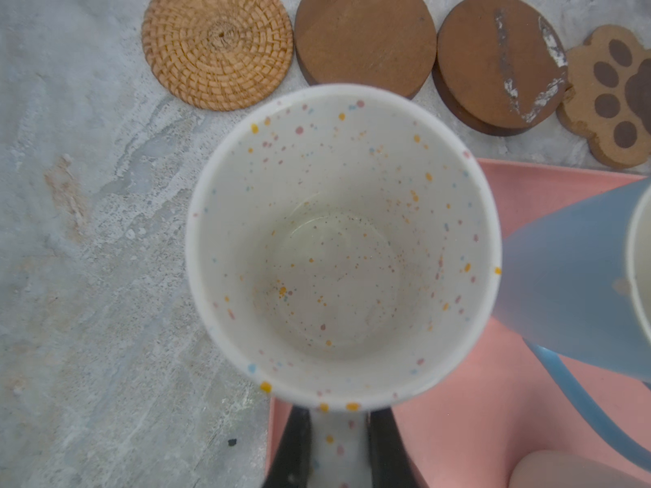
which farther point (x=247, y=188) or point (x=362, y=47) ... Point (x=362, y=47).
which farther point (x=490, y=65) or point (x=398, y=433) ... Point (x=490, y=65).
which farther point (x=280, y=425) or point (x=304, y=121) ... Point (x=280, y=425).
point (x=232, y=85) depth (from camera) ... 19.9 centimeters.
